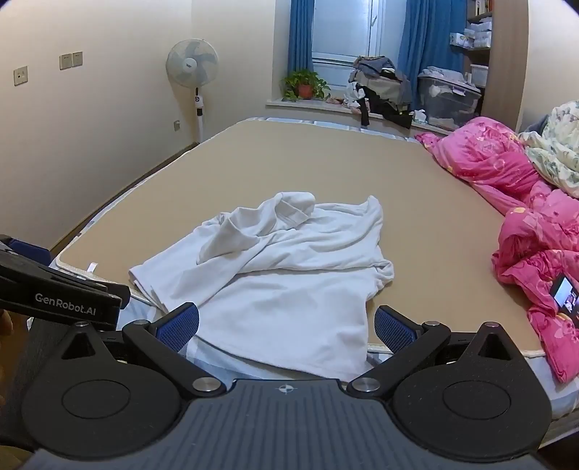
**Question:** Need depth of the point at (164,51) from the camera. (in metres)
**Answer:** 1.60 m

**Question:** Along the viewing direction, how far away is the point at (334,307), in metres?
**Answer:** 0.50 m

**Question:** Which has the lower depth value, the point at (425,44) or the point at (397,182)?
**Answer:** the point at (397,182)

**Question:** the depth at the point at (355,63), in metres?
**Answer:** 2.23 m

